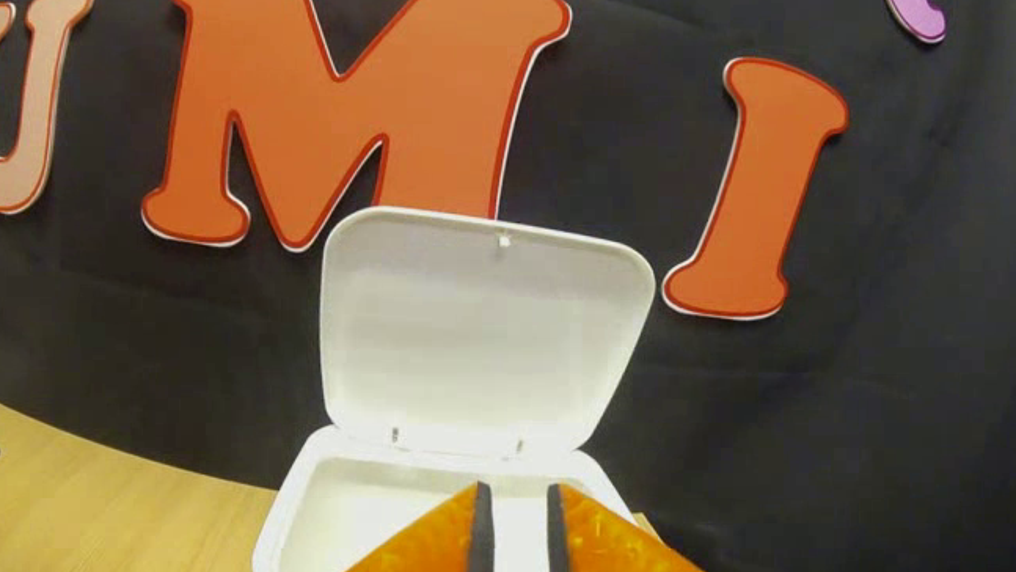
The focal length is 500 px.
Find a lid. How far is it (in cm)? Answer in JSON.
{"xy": [482, 311], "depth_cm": 31.6}
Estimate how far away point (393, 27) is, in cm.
36.8
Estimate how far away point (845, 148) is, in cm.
46.5
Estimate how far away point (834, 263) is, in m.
0.507
